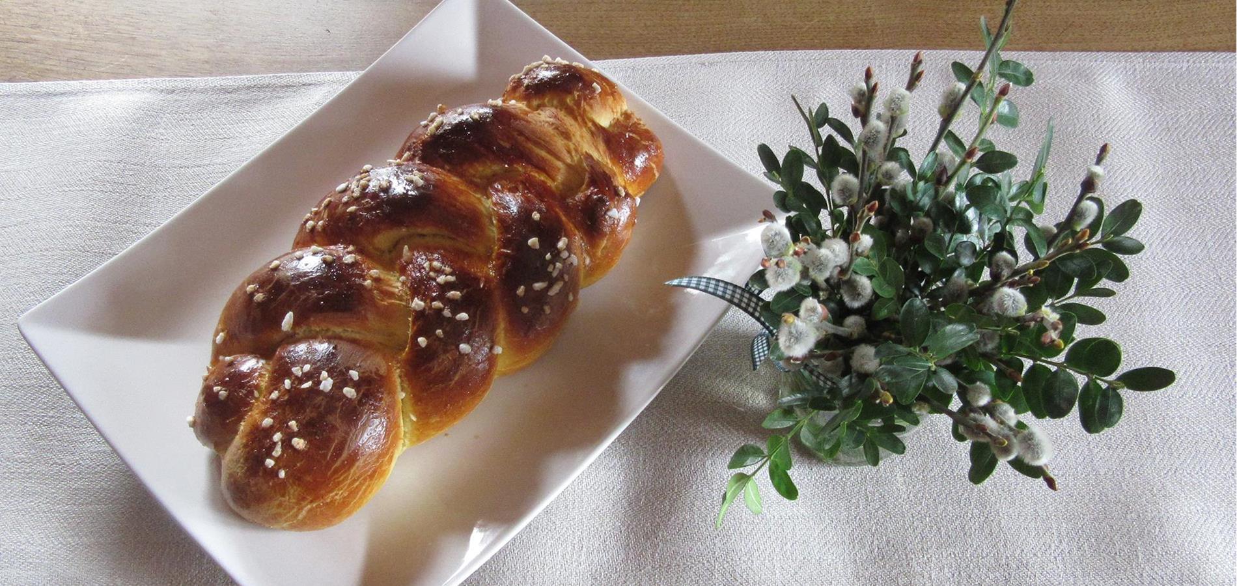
From one end to the other, the braided bread loaf at (420, 292) is roughly 0.29 meters.
The braided bread loaf at (420, 292) measures 0.13 meters across.
Seen from the camera, the braided bread loaf at (420, 292) lies at a depth of 0.52 meters.
The vector from the braided bread loaf at (420, 292) to the checkered ribbon bow at (751, 310) has a length of 0.17 meters.
